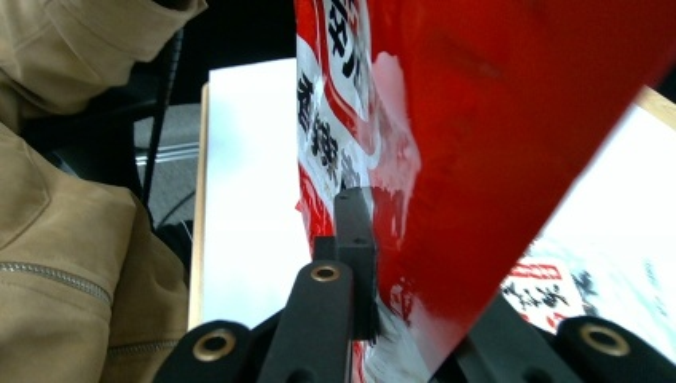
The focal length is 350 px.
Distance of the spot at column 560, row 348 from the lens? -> 5.8 cm
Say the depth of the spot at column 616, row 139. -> 37.7 cm
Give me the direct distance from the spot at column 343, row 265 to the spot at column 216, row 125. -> 38.2 cm
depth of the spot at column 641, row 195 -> 32.2 cm
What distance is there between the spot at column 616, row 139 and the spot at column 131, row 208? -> 49.8 cm
